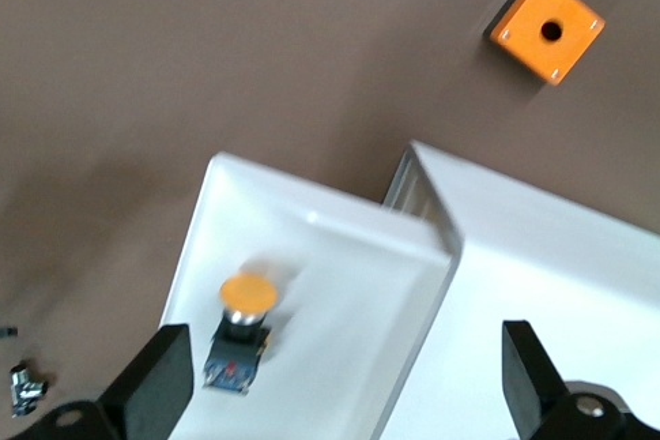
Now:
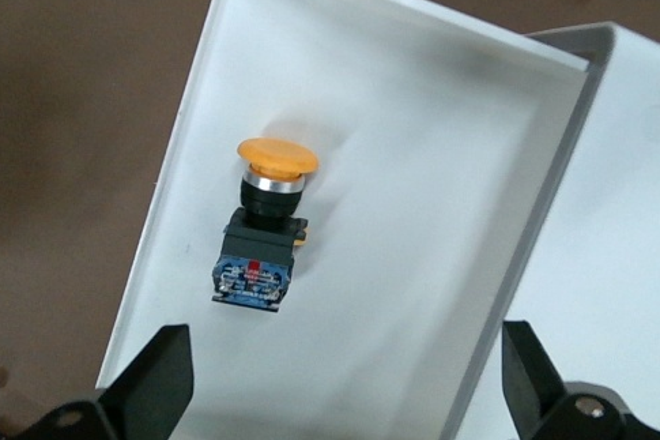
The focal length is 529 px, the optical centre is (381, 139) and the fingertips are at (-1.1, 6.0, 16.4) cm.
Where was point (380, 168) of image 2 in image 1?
[322, 293]
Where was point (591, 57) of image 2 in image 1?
[453, 254]
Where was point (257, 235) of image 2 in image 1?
[233, 346]
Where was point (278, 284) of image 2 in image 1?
[247, 376]
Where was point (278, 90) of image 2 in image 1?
[249, 242]
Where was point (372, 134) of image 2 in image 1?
[316, 270]
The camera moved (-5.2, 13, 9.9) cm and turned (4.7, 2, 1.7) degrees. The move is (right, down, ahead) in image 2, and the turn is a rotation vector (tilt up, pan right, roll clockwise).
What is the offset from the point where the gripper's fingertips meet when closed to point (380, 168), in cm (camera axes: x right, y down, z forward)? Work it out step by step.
Same point in image 1: (322, 293)
Lens distortion: small
With the camera's turn undone = (322, 293) rotated by (-4.7, -2, -1.7) degrees = (307, 344)
Parallax in y = 344 - 168 = 176 px
Pixels from centre = 344 - 139 = 205 px
Depth = (focal length · move down - pixels from centre · move ahead) / parallax = (529 · 13 - 205 · 9.9) / 176 = (6877 - 2029.5) / 176 = 4847.5 / 176 = 27.5 cm
Right of the camera = (x - centre x) · depth / focal length = (380 - 381) · 27.5 / 529 = -0.1 cm
Down from the camera = (y - centre y) · depth / focal length = (168 - 139) · 27.5 / 529 = 1.5 cm
From the fingertips = (right, down, depth) - fingertips = (-0.1, 1.5, 27.5) - (-1.1, 6.0, 16.4) = (1.0, -4.5, 11.1) cm
Is that point where the fingertips would close? no
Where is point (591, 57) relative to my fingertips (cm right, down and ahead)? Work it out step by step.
Same point in image 1: (453, 254)
Lens distortion: small
With the camera's turn undone = (453, 254) rotated by (-4.7, -2, -1.7) degrees = (440, 298)
Parallax in y = 298 - 57 = 241 px
Pixels from centre = 298 - 139 = 159 px
Depth = (focal length · move down - pixels from centre · move ahead) / parallax = (529 · 13 - 159 · 9.9) / 241 = (6877 - 1574.1) / 241 = 5302.9 / 241 = 22.0 cm
Right of the camera = (x - centre x) · depth / focal length = (591 - 381) · 22.0 / 529 = 8.7 cm
Down from the camera = (y - centre y) · depth / focal length = (57 - 139) · 22.0 / 529 = -3.4 cm
From the fingertips = (right, down, depth) - fingertips = (8.7, -3.4, 22.0) - (-1.1, 6.0, 16.4) = (9.8, -9.4, 5.6) cm
Is that point where the fingertips would close? no
